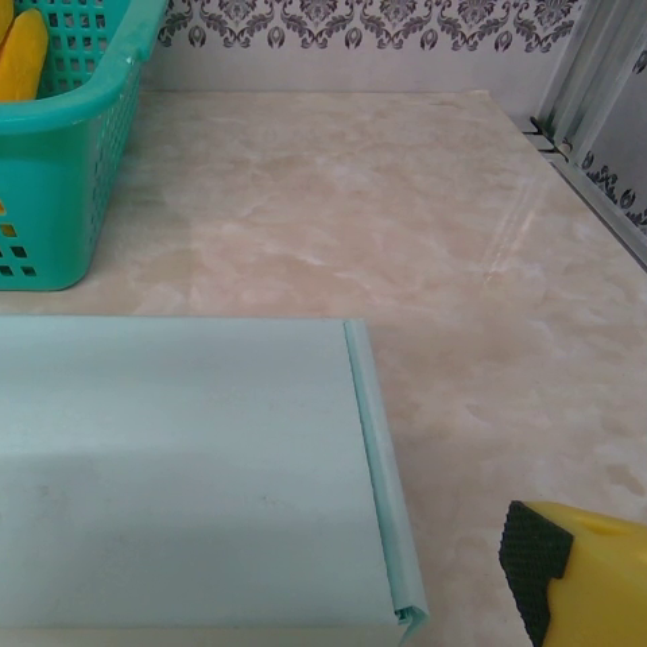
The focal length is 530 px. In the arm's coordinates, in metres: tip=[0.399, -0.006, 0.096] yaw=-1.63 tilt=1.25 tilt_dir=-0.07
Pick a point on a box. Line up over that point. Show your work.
Box: at (126, 471)
Going straight down, the gripper lands at: (247, 610)
Error right in the picture ≈ -0.033 m
Error up in the picture ≈ 0.036 m
Picture right, in the arm's axes = (cos(yaw), sin(yaw)) = (cos(-1.63), sin(-1.63)) = (-0.059, -0.998)
Picture up, in the arm's axes = (-sin(yaw), cos(yaw)) = (0.998, -0.059)
Move = error right * picture right + error up * picture up = -0.033 * (-0.059, -0.998) + 0.036 * (0.998, -0.059) = (0.038, 0.031) m
Target = tip + move = (0.399, -0.006) + (0.038, 0.031) = (0.437, 0.025) m
Distance to move = sqrt(0.038^2 + 0.031^2) = 0.049 m
Already lined up (within 0.02 m)? 0.049 >= 0.02, so no
